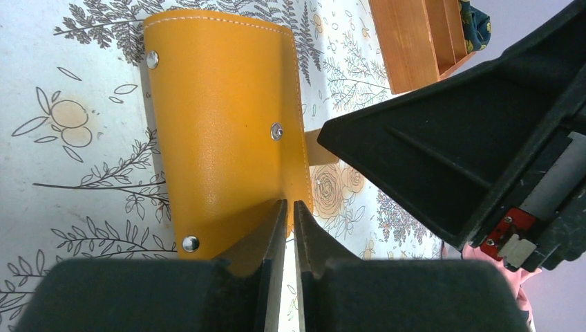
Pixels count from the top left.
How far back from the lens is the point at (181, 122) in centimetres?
approx. 11.6 cm
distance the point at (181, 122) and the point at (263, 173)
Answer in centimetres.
approx. 4.3 cm
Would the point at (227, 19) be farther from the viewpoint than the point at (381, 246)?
no
